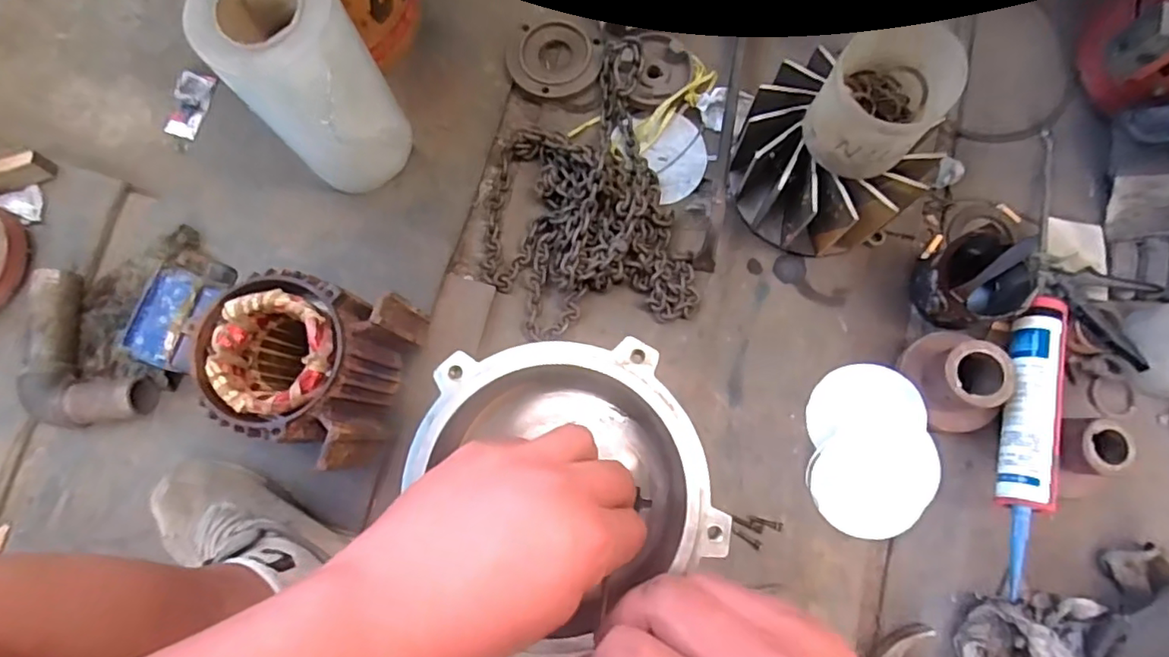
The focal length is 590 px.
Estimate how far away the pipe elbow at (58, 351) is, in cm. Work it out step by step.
Endpoints: (71, 271), (71, 427)
Physical span ≈ 18.7 cm
Span in the image = 427 − 271 = 156 px
Depth = focal length × physical span ÷ span in the image = 590 × 18.7 ÷ 156 = 70.7 cm
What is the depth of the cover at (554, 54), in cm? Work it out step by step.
Endpoints: (505, 59), (602, 59)
Physical span ≈ 13.2 cm
Span in the image = 602 − 505 = 97 px
Depth = focal length × physical span ÷ span in the image = 590 × 13.2 ÷ 97 = 80.3 cm
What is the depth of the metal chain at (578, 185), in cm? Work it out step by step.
Endpoints: (636, 43), (528, 339)
Physical span ≈ 39.5 cm
Span in the image = √((636 − 528)² + (339 − 43)²) = 315 px
Depth = focal length × physical span ÷ span in the image = 590 × 39.5 ÷ 315 = 74.0 cm
